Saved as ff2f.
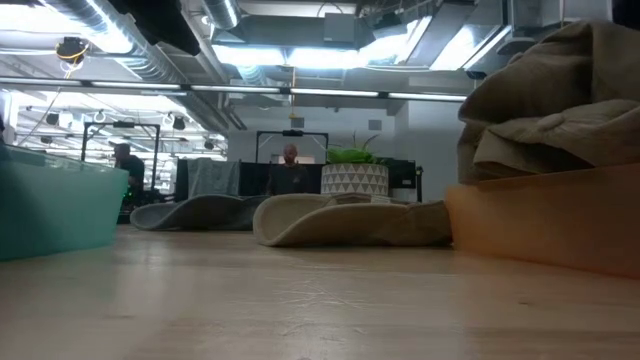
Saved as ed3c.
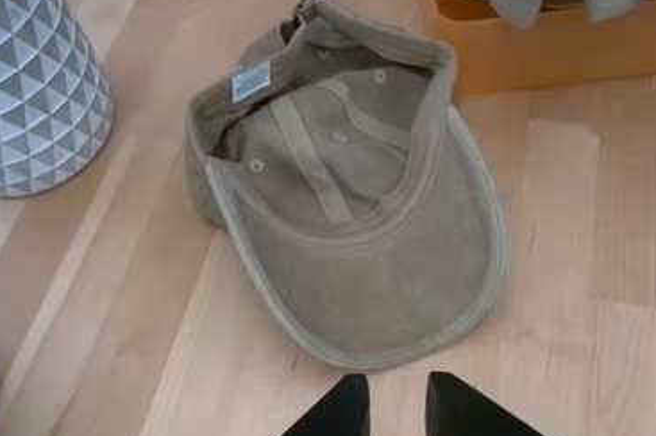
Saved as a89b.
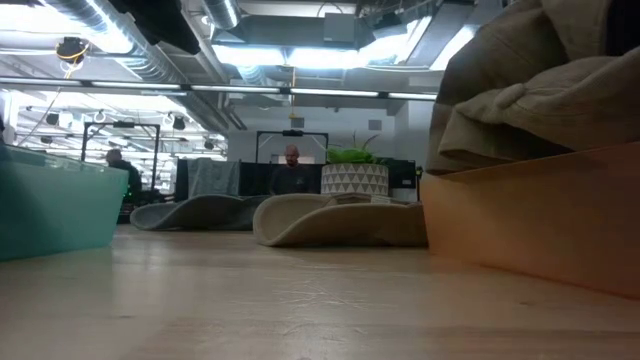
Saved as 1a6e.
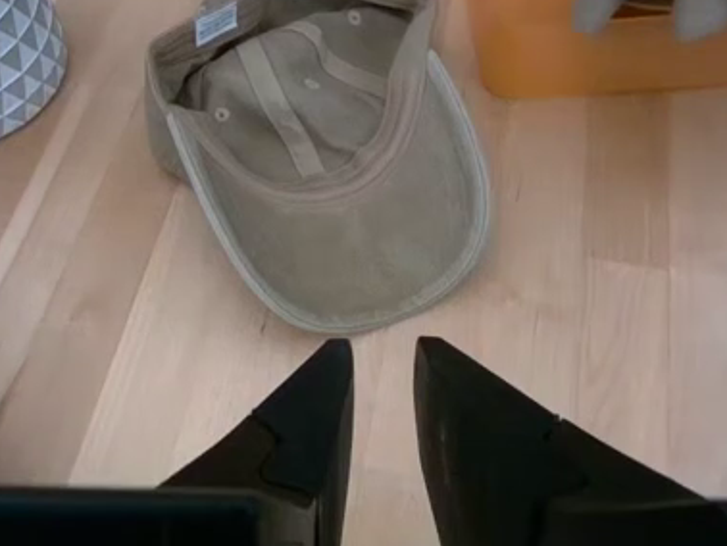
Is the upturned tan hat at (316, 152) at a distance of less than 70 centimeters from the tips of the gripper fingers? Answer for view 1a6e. Yes
